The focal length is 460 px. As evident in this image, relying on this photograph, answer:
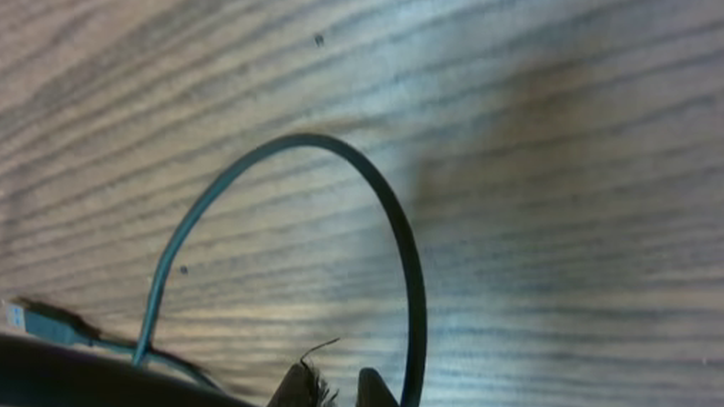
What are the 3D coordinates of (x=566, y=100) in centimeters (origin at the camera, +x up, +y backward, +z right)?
(2.9, -13.3, 5.7)

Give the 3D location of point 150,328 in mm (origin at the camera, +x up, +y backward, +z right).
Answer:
(-54, -194, -92)

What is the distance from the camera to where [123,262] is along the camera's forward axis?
0.626 ft

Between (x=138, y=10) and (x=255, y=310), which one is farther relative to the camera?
(x=255, y=310)

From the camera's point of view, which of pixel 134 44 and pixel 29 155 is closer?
pixel 134 44

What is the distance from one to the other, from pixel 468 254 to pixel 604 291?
1.69 inches

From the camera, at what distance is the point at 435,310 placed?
0.530 feet

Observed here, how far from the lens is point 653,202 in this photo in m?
0.14

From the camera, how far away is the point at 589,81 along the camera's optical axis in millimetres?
130

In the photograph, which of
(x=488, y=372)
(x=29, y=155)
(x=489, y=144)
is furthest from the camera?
(x=29, y=155)

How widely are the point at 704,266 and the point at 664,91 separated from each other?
2.07 inches

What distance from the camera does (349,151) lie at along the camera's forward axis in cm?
15.2

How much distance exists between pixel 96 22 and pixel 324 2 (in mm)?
85

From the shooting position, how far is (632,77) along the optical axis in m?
0.13

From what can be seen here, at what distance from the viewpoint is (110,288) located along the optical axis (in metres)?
0.20

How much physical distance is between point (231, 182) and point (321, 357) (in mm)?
76

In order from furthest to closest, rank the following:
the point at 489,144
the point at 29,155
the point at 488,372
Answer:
the point at 29,155, the point at 488,372, the point at 489,144

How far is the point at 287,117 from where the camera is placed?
155 mm

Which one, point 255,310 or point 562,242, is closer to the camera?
point 562,242

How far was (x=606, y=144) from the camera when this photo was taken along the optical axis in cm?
13.4

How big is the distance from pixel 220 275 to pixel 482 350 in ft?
0.34

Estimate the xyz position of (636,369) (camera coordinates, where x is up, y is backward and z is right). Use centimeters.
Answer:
(-5.4, -15.0, 8.9)

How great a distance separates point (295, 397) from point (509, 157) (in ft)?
0.32
